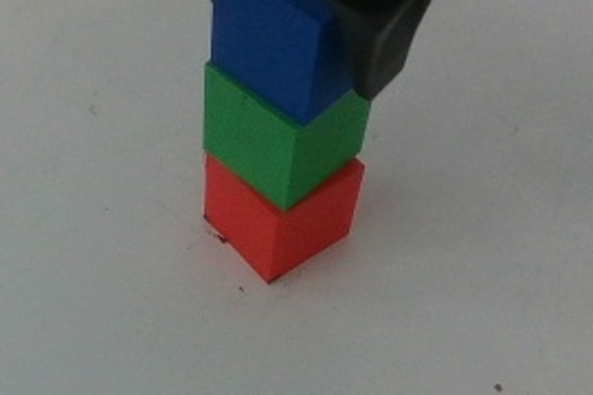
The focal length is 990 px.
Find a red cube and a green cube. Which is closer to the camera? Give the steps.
Red cube: pixel (277, 238), depth ≈ 43.5 cm
Green cube: pixel (277, 152), depth ≈ 39.1 cm
Compare the depths: 39.1 < 43.5
Closer to the camera: green cube
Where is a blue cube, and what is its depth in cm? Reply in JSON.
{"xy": [277, 44], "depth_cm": 35.2}
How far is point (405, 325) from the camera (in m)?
0.452
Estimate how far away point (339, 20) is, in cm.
33.3
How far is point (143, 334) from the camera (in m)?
0.447
